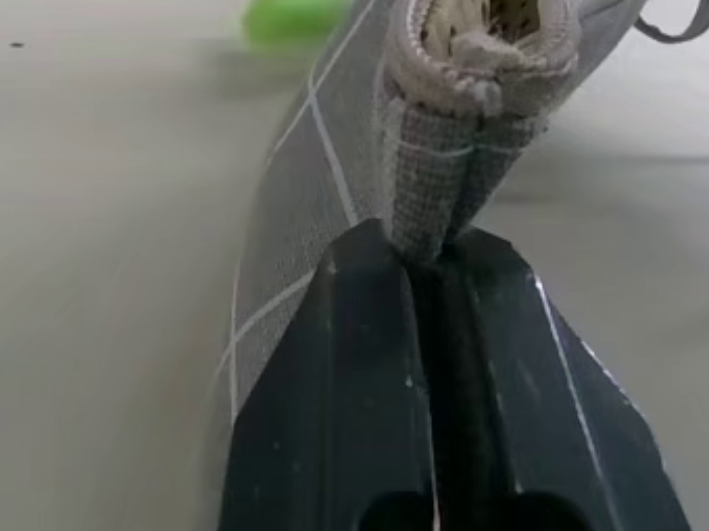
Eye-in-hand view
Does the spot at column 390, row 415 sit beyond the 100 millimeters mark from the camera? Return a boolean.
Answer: false
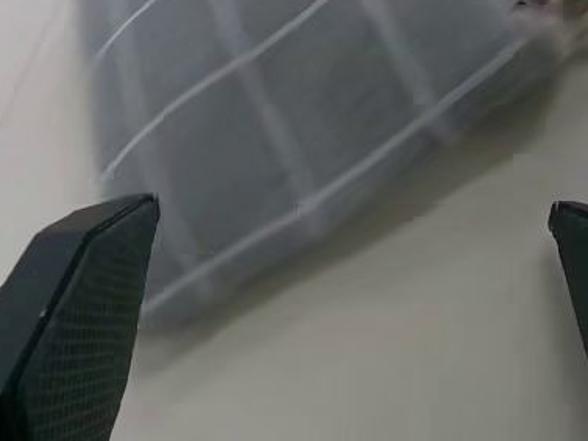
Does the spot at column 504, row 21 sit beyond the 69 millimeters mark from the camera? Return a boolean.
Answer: true
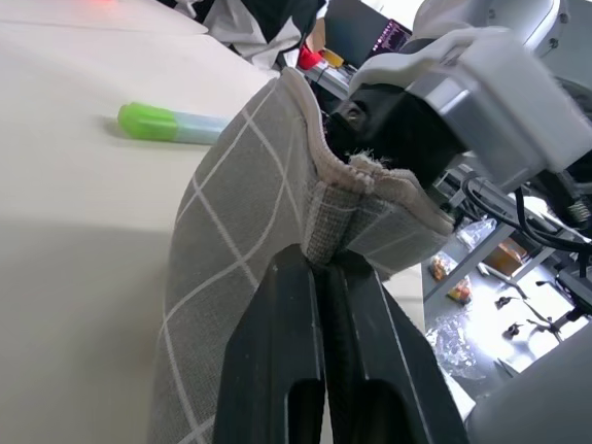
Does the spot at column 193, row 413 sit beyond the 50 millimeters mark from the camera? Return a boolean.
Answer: true
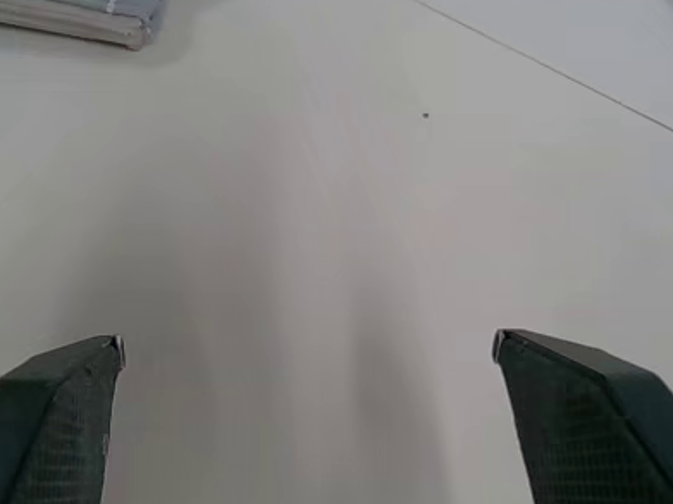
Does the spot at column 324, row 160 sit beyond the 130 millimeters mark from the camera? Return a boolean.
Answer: true
